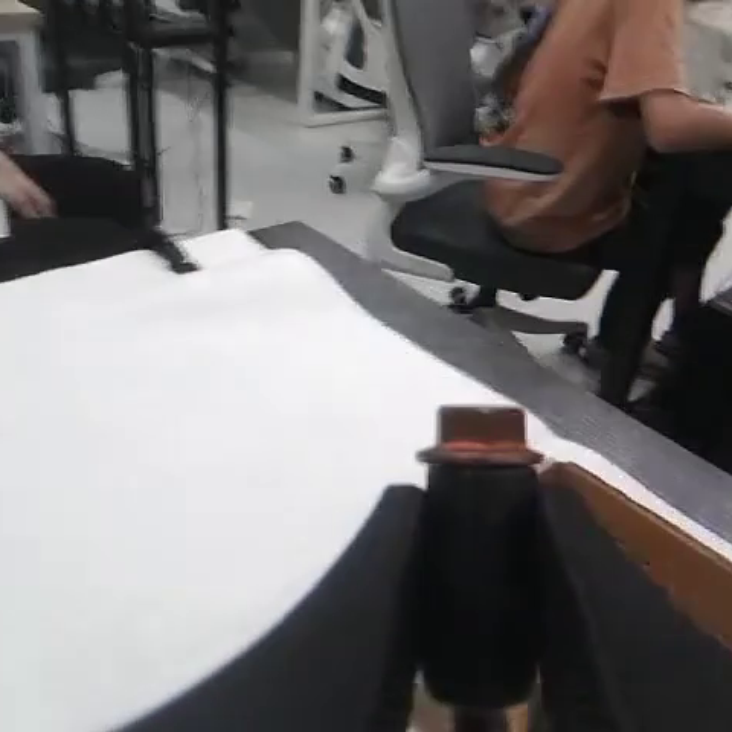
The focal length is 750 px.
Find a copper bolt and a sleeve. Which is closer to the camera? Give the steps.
Copper bolt: pixel (476, 435), depth ~ 11.5 cm
Sleeve: pixel (647, 26), depth ~ 117.6 cm
Depths: 11.5 < 117.6
Answer: copper bolt
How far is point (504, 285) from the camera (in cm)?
152.3
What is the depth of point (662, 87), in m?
1.184
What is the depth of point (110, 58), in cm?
223.1
